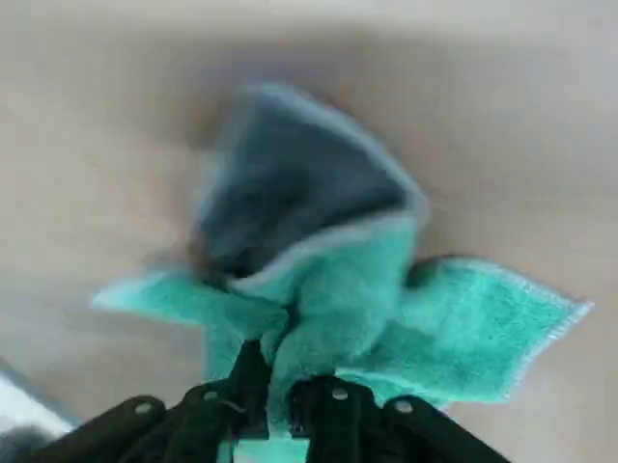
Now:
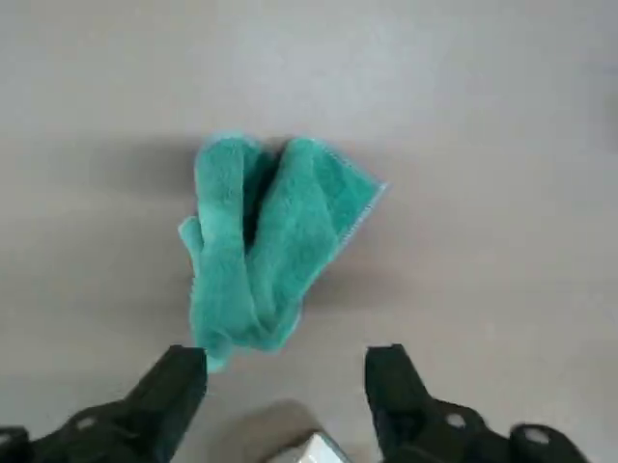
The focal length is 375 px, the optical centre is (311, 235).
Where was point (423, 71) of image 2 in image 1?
out of view
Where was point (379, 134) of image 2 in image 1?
out of view
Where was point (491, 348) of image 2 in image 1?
[182, 172]
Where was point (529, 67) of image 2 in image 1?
out of view
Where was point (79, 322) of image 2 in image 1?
out of view
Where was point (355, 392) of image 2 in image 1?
out of view
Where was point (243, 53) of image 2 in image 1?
out of view
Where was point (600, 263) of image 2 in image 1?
out of view
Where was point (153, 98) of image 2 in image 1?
out of view
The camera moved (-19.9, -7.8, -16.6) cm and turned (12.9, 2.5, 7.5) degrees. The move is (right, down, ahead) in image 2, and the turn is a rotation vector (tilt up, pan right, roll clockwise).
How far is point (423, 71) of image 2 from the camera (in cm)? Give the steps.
Same point in image 1: out of view, so can't triangulate
Depth by eye ≈ 23.5 cm
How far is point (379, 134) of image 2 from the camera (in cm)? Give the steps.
Same point in image 1: out of view, so can't triangulate
Depth by eye ≈ 24.5 cm
